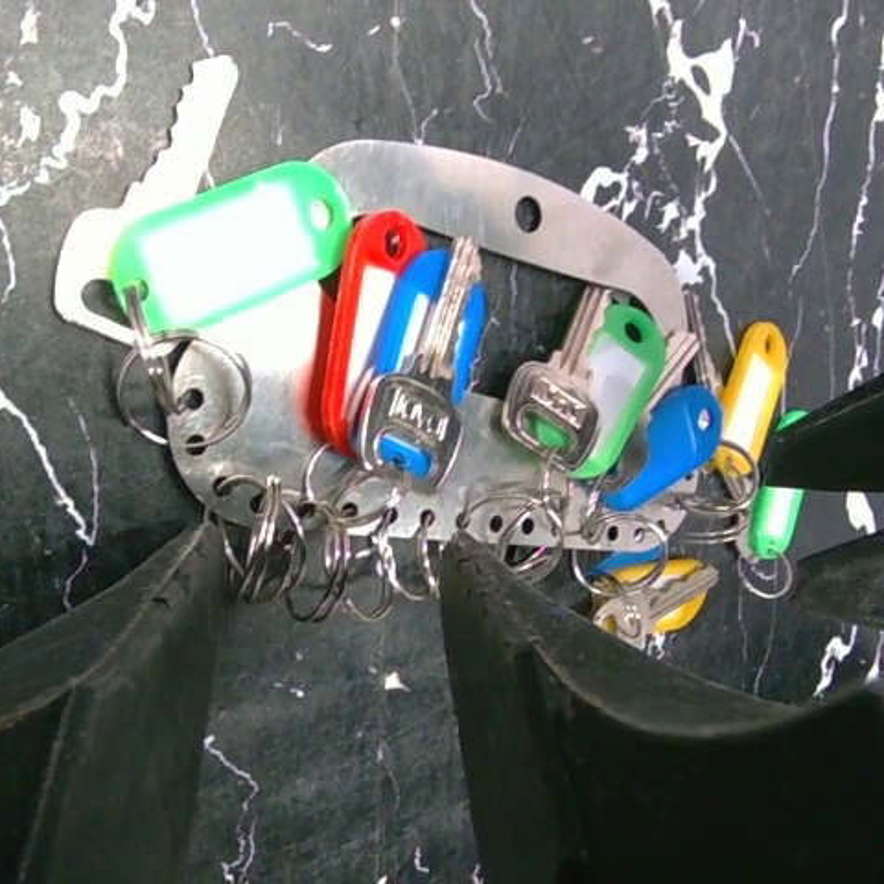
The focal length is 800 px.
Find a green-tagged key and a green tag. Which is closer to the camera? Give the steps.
Green-tagged key: pixel (776, 511), depth: about 25.1 cm
Green tag: pixel (249, 240), depth: about 14.1 cm
Depths: 14.1 < 25.1
Closer to the camera: green tag
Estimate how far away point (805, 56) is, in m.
0.226
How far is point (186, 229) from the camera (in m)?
0.135
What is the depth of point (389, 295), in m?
0.156
